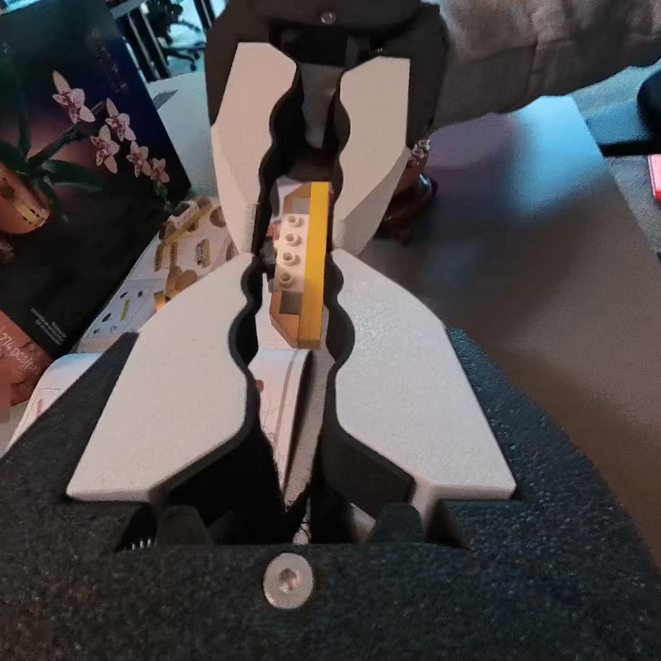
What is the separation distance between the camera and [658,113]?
370 millimetres

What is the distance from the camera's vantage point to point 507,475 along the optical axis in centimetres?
7.1

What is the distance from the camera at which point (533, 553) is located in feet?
0.203

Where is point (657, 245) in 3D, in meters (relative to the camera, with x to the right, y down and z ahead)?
(0.820, -0.233, 1.155)

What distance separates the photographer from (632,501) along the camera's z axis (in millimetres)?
179

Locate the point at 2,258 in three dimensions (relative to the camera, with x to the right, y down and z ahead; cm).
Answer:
(-20.5, -4.6, 24.2)

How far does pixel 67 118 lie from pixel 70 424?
0.304m

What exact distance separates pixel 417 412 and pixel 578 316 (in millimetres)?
195

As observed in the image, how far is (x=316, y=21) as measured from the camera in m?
0.157

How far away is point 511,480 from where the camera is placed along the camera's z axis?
7.0cm

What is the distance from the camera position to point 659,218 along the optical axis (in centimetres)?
121.9

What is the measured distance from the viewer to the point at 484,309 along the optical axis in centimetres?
25.1

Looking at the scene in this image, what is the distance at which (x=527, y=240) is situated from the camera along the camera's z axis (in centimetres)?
28.0

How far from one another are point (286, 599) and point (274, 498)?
0.488 ft

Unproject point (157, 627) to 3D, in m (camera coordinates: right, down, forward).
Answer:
(-0.019, 0.032, 0.048)

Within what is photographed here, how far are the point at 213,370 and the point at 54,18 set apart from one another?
336 millimetres
